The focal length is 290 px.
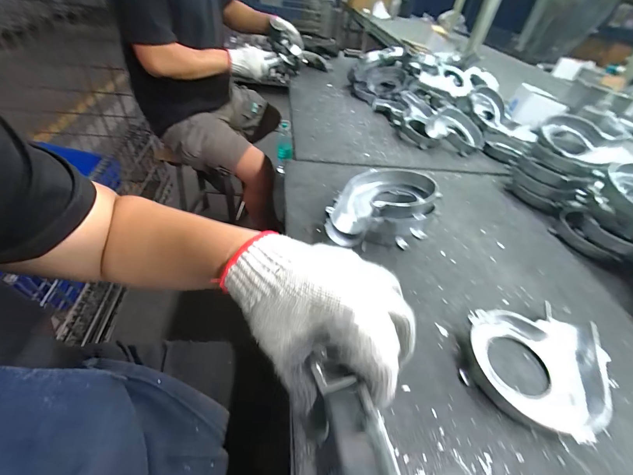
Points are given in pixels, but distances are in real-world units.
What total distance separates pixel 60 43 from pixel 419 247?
57.32 inches

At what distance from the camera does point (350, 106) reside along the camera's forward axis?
39.24 inches

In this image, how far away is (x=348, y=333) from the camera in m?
0.176

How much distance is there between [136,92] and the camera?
878mm

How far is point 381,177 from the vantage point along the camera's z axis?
0.567m

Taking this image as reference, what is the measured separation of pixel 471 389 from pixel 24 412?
1.336ft

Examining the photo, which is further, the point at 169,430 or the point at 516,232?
the point at 516,232

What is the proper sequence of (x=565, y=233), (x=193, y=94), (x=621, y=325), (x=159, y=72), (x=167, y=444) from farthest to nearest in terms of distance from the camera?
(x=193, y=94) > (x=159, y=72) > (x=565, y=233) > (x=621, y=325) > (x=167, y=444)

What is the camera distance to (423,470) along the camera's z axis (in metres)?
0.284

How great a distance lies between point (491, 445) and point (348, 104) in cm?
97.5

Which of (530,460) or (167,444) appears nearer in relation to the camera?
(530,460)

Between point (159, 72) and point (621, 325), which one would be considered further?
point (159, 72)

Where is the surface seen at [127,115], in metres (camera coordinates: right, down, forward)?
(-0.807, -0.518, 1.228)

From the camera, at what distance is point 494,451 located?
0.302 m

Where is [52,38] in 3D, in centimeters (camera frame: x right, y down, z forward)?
(-97.1, -73.3, 106.1)

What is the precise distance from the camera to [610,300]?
483 mm

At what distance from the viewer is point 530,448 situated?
0.307 metres

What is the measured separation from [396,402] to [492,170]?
0.680 meters

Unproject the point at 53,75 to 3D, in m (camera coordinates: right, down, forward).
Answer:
(-1.046, -0.642, 1.144)

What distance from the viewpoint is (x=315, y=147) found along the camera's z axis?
0.724 meters

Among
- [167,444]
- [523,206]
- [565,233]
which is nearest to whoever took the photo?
[167,444]

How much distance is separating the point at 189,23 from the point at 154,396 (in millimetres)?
1022

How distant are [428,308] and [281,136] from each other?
4.902ft
